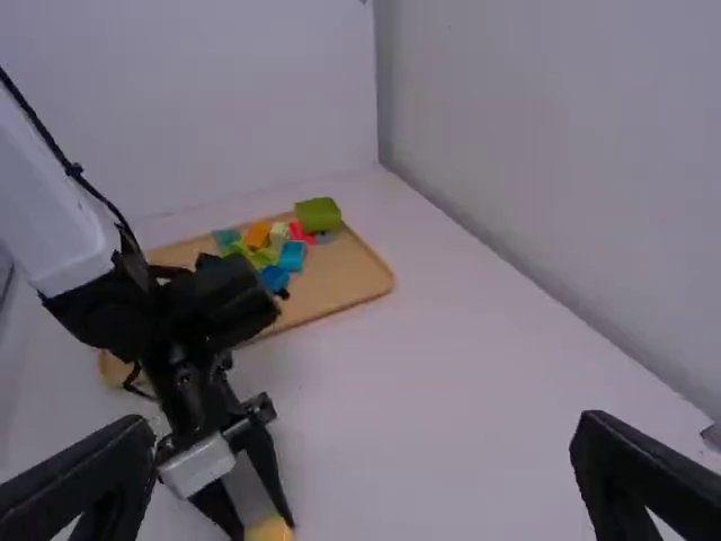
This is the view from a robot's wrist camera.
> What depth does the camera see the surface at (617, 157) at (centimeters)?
Roughly 46.7 cm
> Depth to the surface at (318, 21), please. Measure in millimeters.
Roughly 748 mm
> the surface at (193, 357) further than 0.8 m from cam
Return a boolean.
False
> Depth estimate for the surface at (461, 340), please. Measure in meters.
Roughly 0.524 m
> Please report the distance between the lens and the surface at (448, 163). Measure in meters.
Roughly 0.755 m
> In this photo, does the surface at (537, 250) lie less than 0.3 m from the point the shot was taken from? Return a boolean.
False
